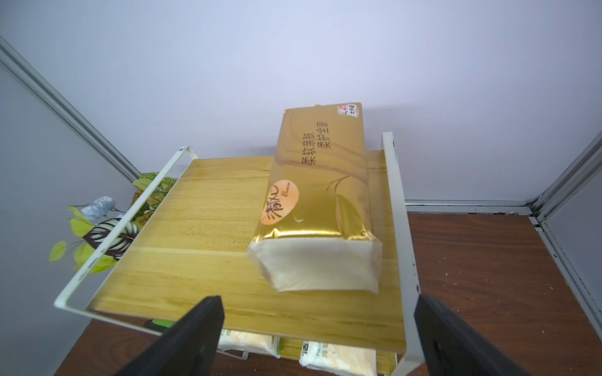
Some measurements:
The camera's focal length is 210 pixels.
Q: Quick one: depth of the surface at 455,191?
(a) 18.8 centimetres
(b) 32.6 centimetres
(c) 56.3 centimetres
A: c
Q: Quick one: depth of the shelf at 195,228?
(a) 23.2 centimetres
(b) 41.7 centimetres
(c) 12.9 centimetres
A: a
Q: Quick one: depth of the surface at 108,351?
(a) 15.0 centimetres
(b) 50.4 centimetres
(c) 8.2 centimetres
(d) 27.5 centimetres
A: b
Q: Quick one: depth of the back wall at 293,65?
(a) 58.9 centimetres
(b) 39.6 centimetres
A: b
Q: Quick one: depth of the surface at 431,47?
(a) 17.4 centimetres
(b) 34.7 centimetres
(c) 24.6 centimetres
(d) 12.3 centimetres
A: b
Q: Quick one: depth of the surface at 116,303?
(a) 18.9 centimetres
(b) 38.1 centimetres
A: a
